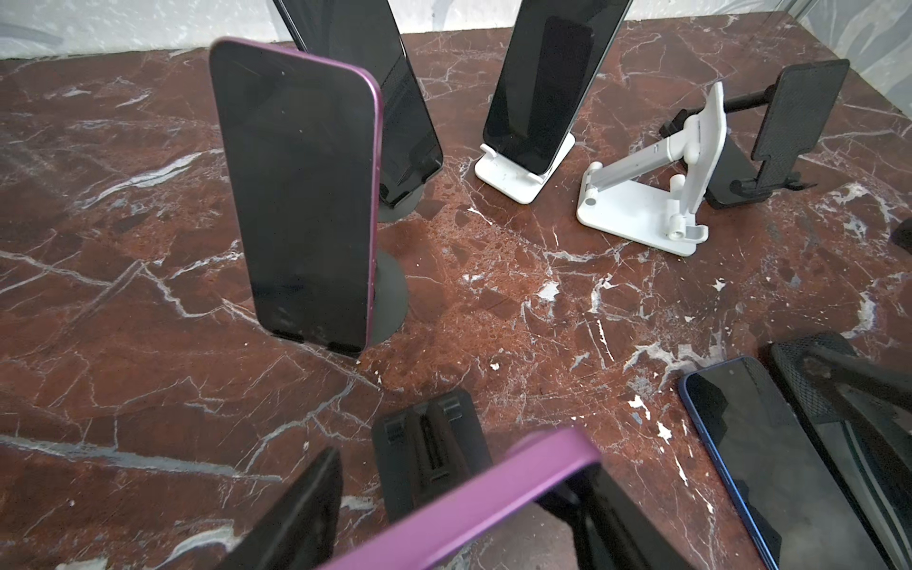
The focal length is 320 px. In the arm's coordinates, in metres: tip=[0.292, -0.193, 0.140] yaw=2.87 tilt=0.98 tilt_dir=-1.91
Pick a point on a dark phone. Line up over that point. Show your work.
Dark phone: at (562, 30)
Spot straight below the gripper: (454, 464)
Gap right in the image ≈ 0.077 m
Gap up in the image ≈ 0.255 m
Image right, in the arm's axes = (cos(yaw), sin(yaw)) = (cos(2.87), sin(2.87)) = (-0.963, 0.268)
Image up, in the arm's axes = (-sin(yaw), cos(yaw)) = (-0.268, -0.963)
Move = gap right × image right + gap up × image up = 0.077 × (-0.963, 0.268) + 0.255 × (-0.268, -0.963) = (-0.142, -0.225) m
Target = tip + move = (0.292, -0.193) + (-0.142, -0.225) = (0.150, -0.418) m
Length of the move = √((-0.142)² + (-0.225)²) = 0.266 m
Lined up already (within 0.02 m)? 0.266 ≥ 0.02, so no
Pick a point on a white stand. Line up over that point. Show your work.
White stand: at (647, 214)
Spot straight below the gripper: (454, 464)
Gap right in the image ≈ 0.195 m
Gap up in the image ≈ 0.198 m
Image right, in the arm's axes = (cos(yaw), sin(yaw)) = (cos(2.87), sin(2.87)) = (-0.963, 0.268)
Image up, in the arm's axes = (-sin(yaw), cos(yaw)) = (-0.268, -0.963)
Move = gap right × image right + gap up × image up = 0.195 × (-0.963, 0.268) + 0.198 × (-0.268, -0.963) = (-0.241, -0.138) m
Target = tip + move = (0.292, -0.193) + (-0.241, -0.138) = (0.051, -0.331) m
Length of the move = √((-0.241)² + (-0.138)²) = 0.278 m
Lined up already (within 0.02 m)? 0.278 ≥ 0.02, so no
